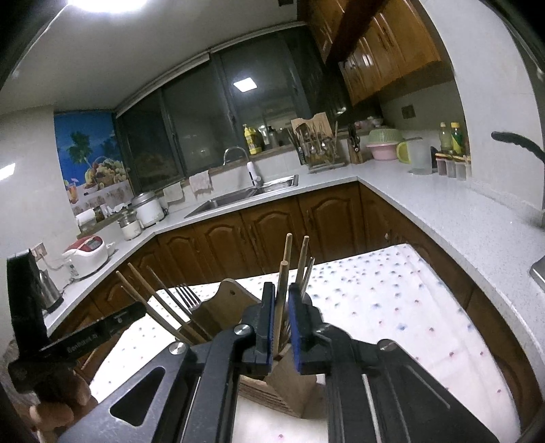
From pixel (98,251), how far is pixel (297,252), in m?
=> approximately 1.256 metres
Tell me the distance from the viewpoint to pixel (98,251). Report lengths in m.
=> approximately 0.909 metres
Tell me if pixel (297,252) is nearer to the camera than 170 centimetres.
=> yes
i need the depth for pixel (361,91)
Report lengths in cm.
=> approximately 113.4 centimetres
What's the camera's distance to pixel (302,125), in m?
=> approximately 1.335 metres
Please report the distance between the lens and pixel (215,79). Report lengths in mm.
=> approximately 1531 millimetres
